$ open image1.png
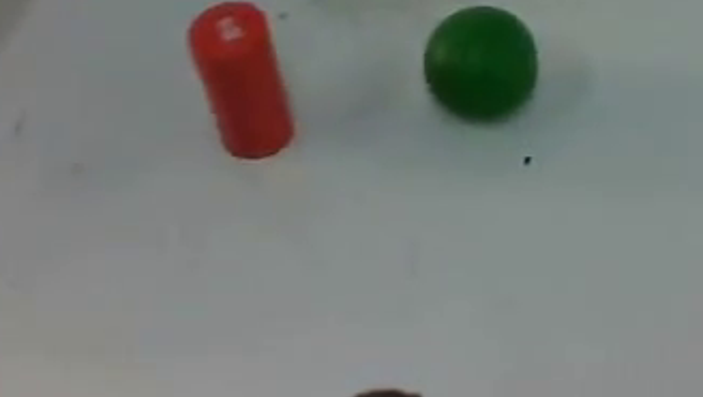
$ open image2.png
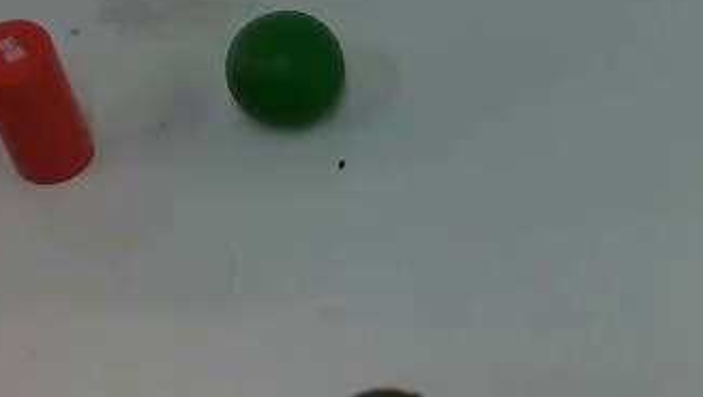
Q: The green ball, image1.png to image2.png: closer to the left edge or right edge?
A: left edge
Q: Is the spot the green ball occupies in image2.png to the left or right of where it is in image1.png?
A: left
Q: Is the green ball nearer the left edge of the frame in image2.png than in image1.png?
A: yes
